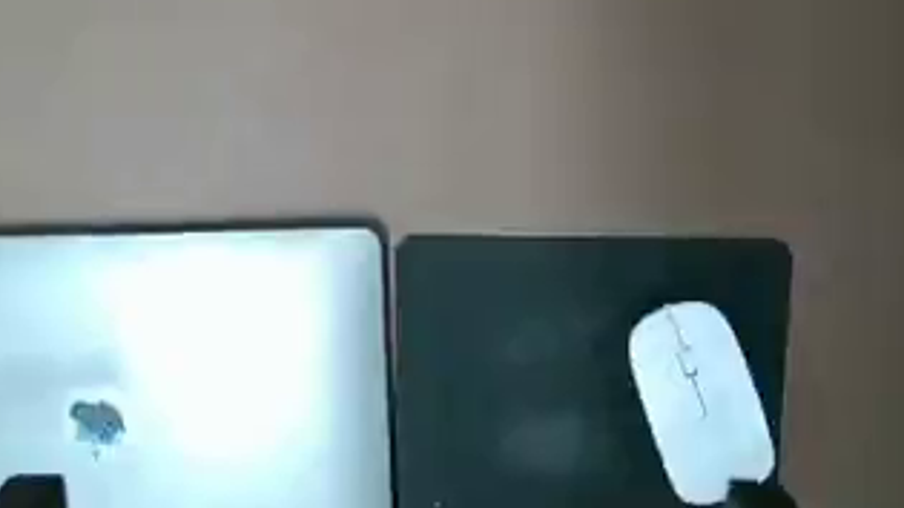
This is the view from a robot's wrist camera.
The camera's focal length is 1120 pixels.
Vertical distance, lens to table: 569 mm
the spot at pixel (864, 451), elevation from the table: 0 mm
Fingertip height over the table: 422 mm
